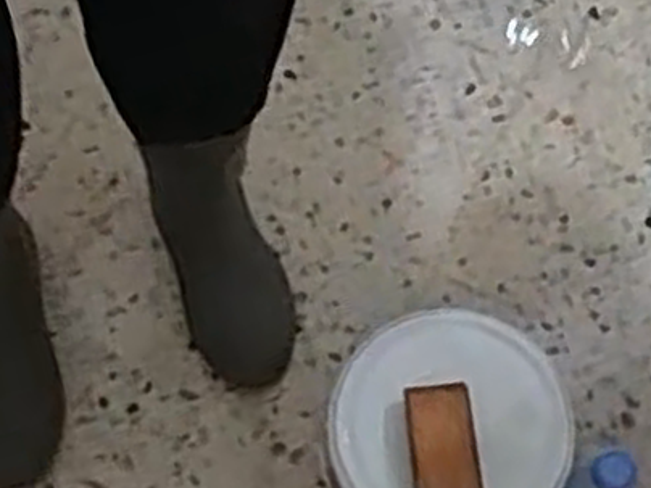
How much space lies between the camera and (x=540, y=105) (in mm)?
1281

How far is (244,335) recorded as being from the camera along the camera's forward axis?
113.6 centimetres

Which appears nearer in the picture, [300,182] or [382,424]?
[382,424]

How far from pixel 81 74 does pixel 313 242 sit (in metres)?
0.305

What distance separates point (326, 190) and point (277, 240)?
7.5 cm

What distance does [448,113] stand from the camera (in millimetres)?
1281

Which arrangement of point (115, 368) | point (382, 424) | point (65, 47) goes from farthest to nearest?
point (65, 47) > point (115, 368) > point (382, 424)

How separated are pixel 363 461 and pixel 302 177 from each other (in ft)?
1.304

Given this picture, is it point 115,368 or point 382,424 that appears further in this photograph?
point 115,368

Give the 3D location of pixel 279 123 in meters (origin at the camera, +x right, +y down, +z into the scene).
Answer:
(-0.048, -0.125, 1.274)

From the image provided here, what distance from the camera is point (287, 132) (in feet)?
4.160

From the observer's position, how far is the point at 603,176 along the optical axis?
49.25 inches

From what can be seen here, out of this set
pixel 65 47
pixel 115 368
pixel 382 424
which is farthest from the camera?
pixel 65 47

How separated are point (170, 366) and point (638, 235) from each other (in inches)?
18.63

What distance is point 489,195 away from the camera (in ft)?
4.063

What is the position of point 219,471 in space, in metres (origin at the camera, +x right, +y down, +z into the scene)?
(-0.093, 0.201, 1.118)

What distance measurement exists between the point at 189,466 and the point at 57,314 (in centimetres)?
19.8

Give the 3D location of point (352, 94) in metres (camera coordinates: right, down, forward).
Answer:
(0.028, -0.158, 1.290)

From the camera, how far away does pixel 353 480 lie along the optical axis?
92.2 centimetres

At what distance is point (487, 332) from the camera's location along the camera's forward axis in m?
0.967

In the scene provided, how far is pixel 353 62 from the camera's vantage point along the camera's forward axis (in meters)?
1.309

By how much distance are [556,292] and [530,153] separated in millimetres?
156
